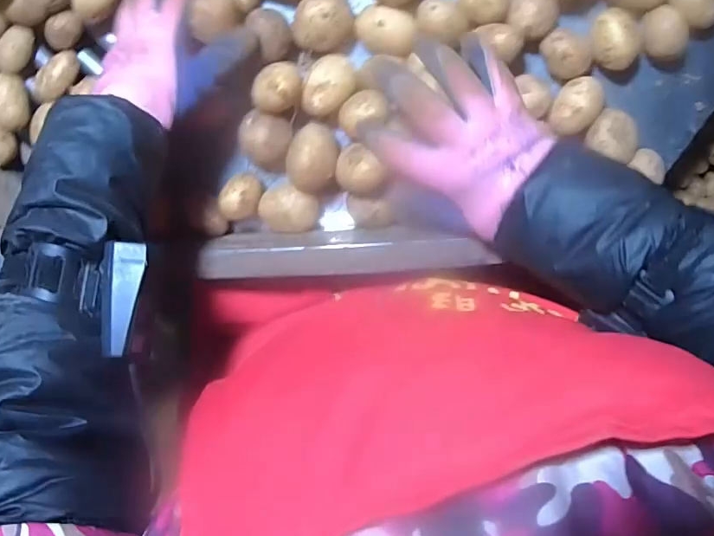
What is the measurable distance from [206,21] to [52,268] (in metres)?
0.21

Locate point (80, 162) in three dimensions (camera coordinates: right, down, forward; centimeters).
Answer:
(-17.1, -5.6, 29.0)

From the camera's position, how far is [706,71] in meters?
0.39

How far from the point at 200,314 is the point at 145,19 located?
0.27m

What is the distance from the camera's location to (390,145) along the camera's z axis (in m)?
0.39

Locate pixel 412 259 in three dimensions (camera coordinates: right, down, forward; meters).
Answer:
(0.045, -0.007, 0.429)

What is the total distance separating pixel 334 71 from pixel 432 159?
10.9cm

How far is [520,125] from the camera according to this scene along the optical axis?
346mm

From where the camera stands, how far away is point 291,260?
440mm

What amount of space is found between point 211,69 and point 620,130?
1.092 ft

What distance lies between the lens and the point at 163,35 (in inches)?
13.74

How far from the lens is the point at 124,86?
1.102ft

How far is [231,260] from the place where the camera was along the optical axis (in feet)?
1.46

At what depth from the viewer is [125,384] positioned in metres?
0.29

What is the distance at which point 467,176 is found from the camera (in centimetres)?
35.5

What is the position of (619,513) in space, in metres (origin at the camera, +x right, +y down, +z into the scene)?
(0.069, 0.072, 0.125)
